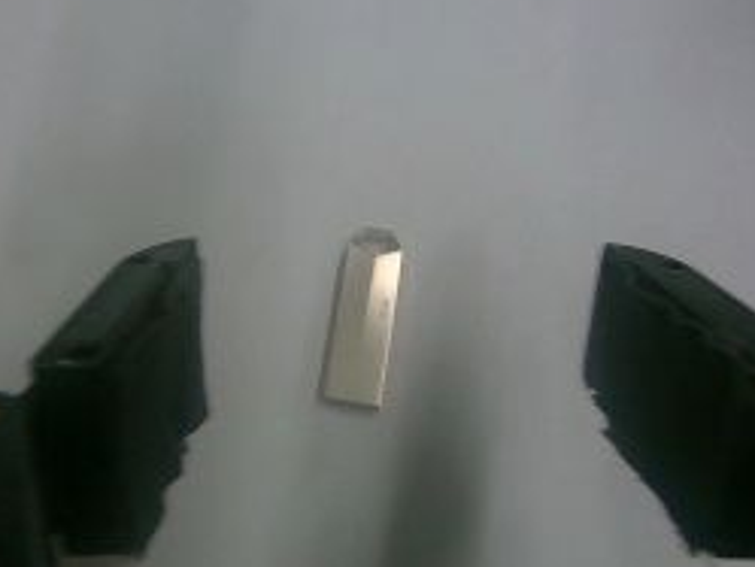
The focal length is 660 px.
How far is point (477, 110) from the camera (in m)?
0.159
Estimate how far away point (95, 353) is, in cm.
7.1
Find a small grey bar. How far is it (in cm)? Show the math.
Position in the image: (374, 256)
Edges: (350, 403), (375, 232)
Span in pixels = sqrt((375 - 350)^2 + (403 - 232)^2) = 173 px
Physical span ≈ 3.9 cm
Distance from the camera = focal length * physical span / span in pixels = 660 * 3.9 / 173 = 14.9 cm
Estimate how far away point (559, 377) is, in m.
0.140
